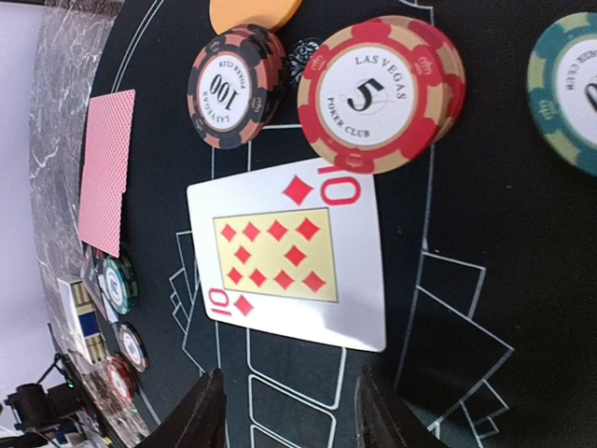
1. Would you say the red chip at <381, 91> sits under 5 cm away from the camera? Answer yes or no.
no
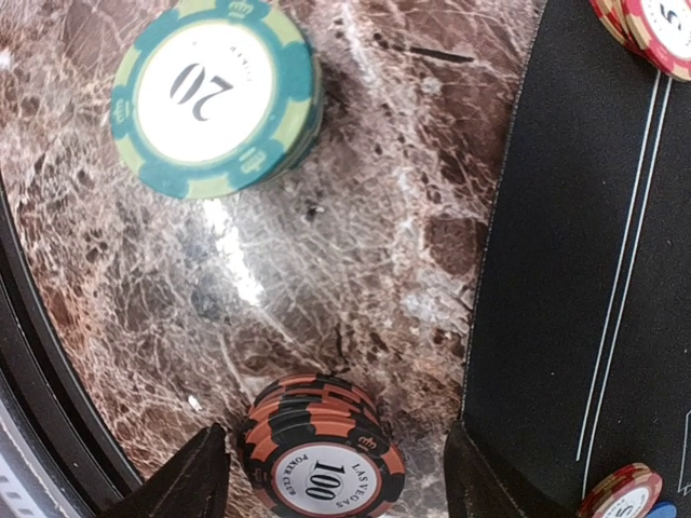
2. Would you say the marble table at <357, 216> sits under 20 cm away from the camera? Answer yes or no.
yes
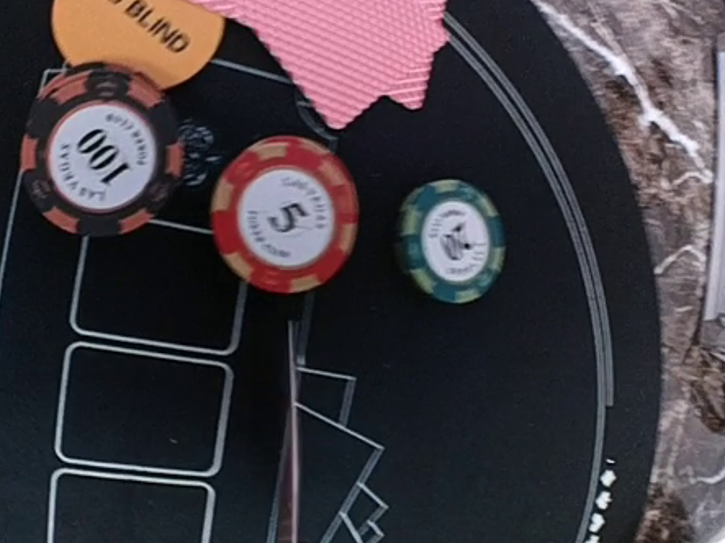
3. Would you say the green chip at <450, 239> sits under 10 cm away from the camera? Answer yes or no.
no
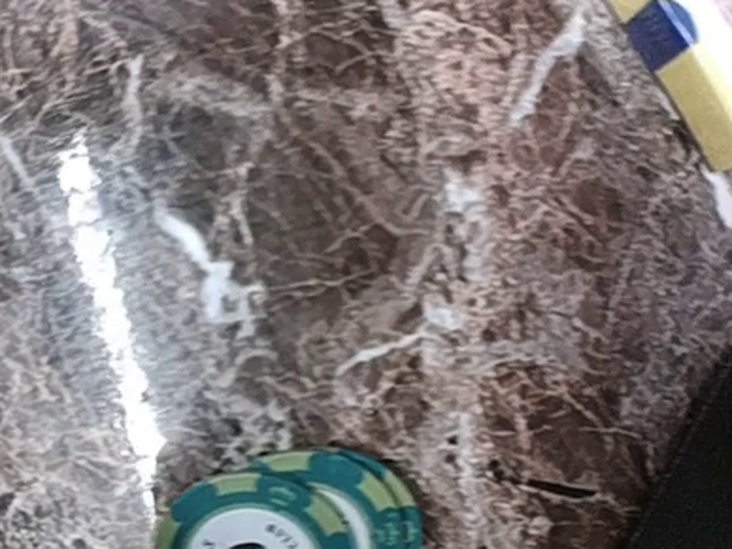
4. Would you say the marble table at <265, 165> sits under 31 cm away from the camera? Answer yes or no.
yes
